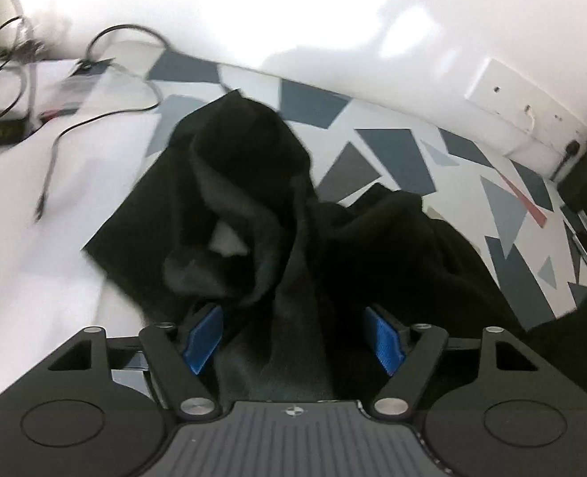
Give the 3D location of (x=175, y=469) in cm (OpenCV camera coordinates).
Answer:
(-1.9, 3.8, 4.2)

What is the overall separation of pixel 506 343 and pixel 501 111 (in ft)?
1.774

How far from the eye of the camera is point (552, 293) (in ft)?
1.097

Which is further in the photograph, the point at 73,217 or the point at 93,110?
the point at 93,110

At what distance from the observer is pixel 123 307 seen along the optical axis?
7.97 inches

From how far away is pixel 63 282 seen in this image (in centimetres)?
19.9

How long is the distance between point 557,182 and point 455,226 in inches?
17.89

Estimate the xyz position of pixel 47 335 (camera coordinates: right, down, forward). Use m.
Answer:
(-0.164, 0.066, 0.172)

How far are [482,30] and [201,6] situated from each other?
1.340 feet

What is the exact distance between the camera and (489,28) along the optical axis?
1.178 ft

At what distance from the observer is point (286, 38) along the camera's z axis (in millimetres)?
404

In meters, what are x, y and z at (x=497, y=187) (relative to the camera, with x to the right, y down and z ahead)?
(0.314, -0.077, 0.438)

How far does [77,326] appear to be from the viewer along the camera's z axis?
0.604 feet

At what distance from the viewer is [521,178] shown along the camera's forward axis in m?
0.495

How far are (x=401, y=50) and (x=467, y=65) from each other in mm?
113

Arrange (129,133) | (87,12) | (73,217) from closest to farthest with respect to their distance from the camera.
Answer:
(73,217) < (129,133) < (87,12)

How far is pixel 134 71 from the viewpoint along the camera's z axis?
0.369m

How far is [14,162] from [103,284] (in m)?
0.185

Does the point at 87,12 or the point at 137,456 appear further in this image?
the point at 87,12

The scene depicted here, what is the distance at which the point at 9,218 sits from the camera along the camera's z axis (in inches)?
8.27

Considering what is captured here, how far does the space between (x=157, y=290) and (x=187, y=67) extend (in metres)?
0.340

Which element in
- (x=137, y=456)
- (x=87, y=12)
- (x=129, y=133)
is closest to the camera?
(x=137, y=456)

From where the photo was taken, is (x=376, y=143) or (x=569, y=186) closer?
(x=376, y=143)
